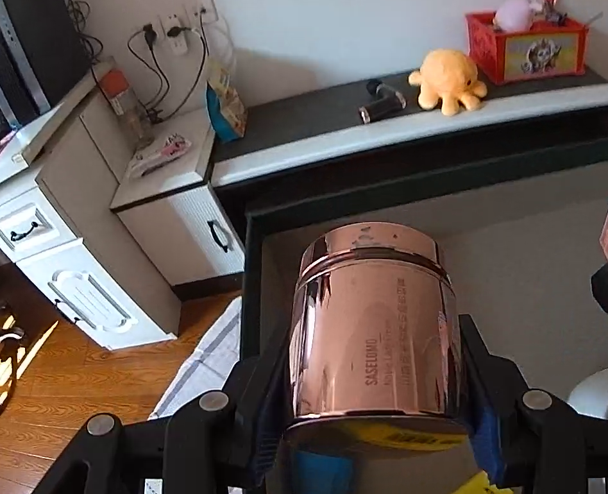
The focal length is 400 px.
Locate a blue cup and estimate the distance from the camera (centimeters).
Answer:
[320,488], 15.8 centimeters

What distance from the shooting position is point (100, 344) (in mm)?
1176

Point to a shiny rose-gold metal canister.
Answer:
[374,315]

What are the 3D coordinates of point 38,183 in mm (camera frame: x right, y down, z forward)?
(-588, -124, 715)

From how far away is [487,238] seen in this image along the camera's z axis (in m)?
0.237

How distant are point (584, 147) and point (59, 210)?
0.943m

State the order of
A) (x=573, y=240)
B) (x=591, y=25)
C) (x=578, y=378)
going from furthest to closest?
(x=591, y=25), (x=573, y=240), (x=578, y=378)

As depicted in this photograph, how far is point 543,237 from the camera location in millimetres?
224

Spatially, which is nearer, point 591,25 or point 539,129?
point 539,129

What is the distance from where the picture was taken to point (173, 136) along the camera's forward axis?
3.461ft

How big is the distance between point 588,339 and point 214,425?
0.198 meters

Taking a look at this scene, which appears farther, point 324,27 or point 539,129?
point 324,27

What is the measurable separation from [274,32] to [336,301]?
1.135 meters

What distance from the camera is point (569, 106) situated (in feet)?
2.633

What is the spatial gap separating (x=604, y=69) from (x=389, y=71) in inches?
34.40

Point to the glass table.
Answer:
(449,196)

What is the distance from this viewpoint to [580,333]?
0.574 ft

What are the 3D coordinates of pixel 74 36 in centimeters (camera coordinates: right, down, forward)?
(-69.6, -57.7, 88.7)

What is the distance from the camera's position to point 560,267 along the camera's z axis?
0.206 m

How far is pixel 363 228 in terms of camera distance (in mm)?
101
